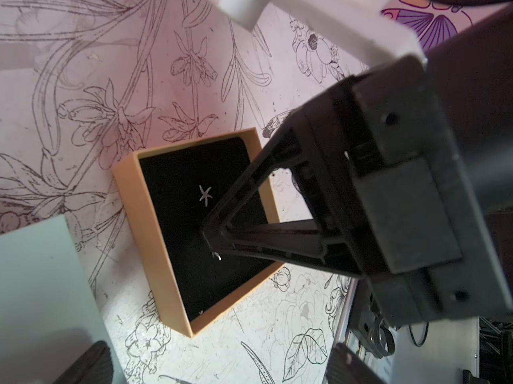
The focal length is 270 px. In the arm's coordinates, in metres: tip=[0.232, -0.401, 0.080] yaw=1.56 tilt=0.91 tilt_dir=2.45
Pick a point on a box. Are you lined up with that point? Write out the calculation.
Box: at (174, 179)
Spot straight below the gripper: (142, 324)
Error right in the picture ≈ 0.003 m
Error up in the picture ≈ 0.072 m
Picture right, in the arm's axes = (cos(yaw), sin(yaw)) = (cos(1.56), sin(1.56)) = (0.011, 1.000)
Picture up, in the arm's axes = (-sin(yaw), cos(yaw)) = (-1.000, 0.011)
Move = error right · picture right + error up · picture up = 0.003 · (0.011, 1.000) + 0.072 · (-1.000, 0.011) = (-0.072, 0.004) m
Goal = tip + move = (0.232, -0.401) + (-0.072, 0.004) = (0.160, -0.397) m
Length of the move = √((-0.072)² + 0.004²) = 0.072 m
Lined up (within 0.02 m)? 0.072 ≥ 0.02, so no
